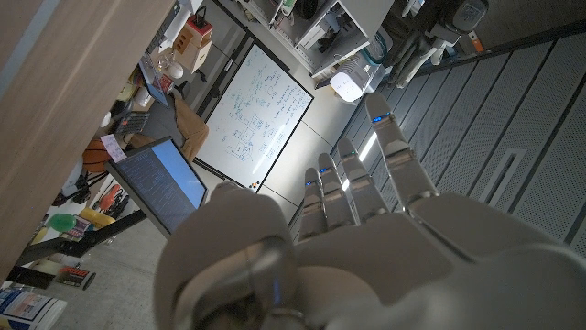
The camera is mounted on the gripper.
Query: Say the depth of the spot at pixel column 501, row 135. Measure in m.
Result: Around 1.248 m
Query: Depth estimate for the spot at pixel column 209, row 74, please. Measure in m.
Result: Around 1.995 m
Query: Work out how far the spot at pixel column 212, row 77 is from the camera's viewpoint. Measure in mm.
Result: Around 2007 mm
